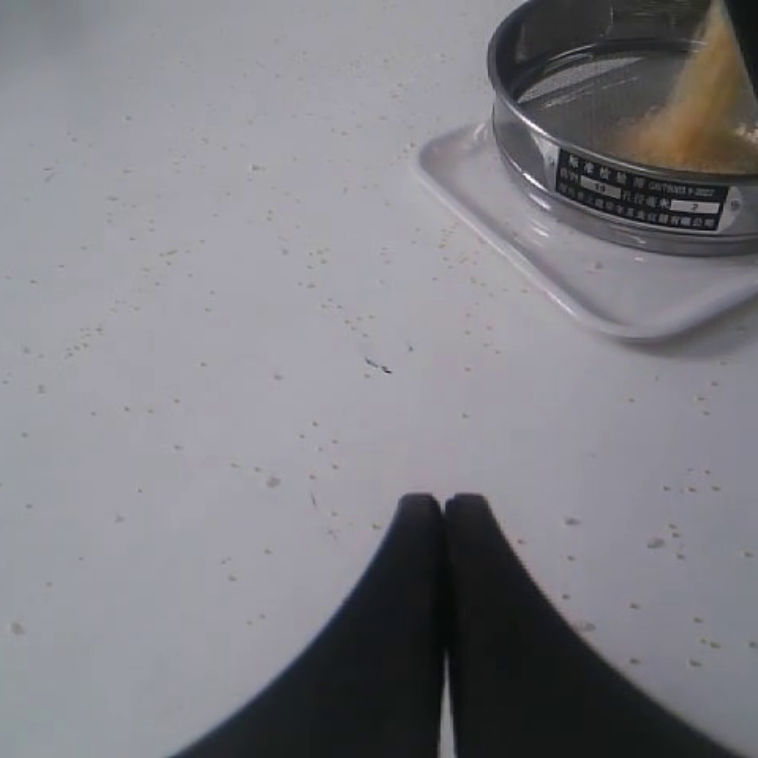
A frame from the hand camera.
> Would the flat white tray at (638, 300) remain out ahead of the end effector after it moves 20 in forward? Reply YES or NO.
NO.
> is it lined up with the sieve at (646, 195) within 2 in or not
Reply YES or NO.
NO.
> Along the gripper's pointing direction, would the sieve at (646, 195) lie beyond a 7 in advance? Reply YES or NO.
YES.
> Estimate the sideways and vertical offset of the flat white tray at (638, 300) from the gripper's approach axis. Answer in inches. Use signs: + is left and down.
(-3.5, 1.2)
